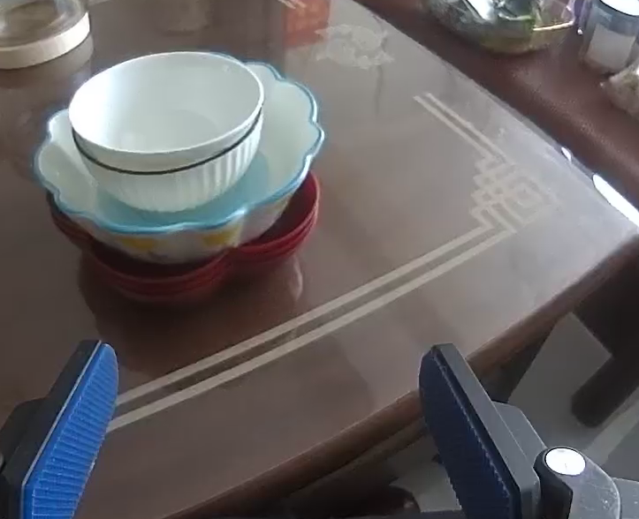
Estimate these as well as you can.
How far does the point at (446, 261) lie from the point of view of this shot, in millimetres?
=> I'd say 382 millimetres.
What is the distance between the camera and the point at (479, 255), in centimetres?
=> It's about 38.9 centimetres away.
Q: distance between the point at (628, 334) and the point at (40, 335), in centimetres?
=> 74.1 centimetres
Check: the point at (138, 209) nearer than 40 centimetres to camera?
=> Yep
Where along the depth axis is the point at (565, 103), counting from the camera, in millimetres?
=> Close to 655 millimetres.
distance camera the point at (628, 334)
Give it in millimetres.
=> It's about 701 millimetres away.
